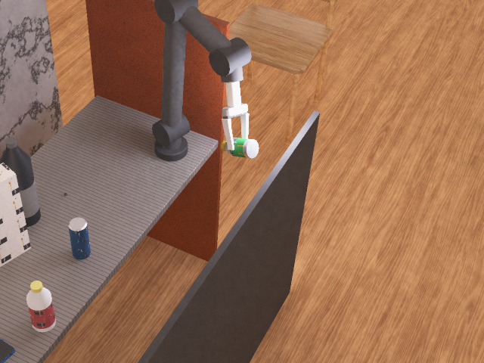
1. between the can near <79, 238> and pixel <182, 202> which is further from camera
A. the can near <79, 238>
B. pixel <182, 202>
B
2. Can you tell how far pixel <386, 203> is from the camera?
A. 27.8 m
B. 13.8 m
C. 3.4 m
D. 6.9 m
C
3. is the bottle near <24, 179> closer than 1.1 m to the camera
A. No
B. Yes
A
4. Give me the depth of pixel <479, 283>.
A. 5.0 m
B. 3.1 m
B
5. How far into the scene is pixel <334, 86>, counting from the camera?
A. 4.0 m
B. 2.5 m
A
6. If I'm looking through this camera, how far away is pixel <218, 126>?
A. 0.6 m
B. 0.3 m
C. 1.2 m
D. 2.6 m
D
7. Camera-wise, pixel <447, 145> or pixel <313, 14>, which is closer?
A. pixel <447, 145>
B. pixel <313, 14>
A
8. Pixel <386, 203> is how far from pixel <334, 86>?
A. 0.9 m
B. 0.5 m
A
